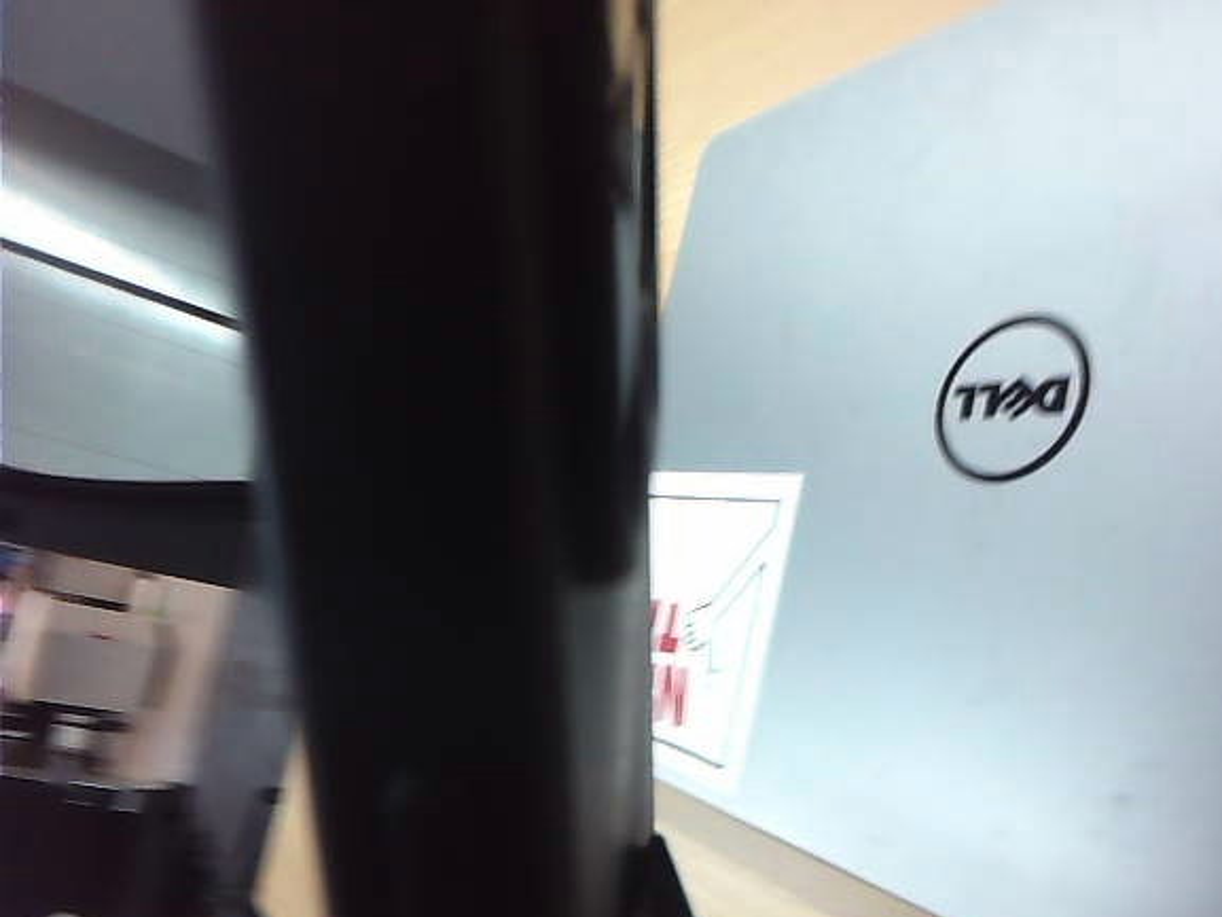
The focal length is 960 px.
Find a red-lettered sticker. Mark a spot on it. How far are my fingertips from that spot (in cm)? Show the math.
Where the fingertips would meet: pixel (600, 879), depth ≈ 9.6 cm
Red-lettered sticker: pixel (712, 617), depth ≈ 28.7 cm
Forward = object depth - fingertip depth = 28.7 - 9.6 = 19.1 cm
Right of the fingertips ≈ 1.6 cm
Down from the fingertips ≈ -0.4 cm
Total distance = sqrt(forward^2 + right^2 + down^2) = sqrt(19.1^2 + 1.6^2 + (-0.4)^2) = 19.2 cm
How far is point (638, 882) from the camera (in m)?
0.088
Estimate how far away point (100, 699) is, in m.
3.167
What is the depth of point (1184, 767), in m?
0.168
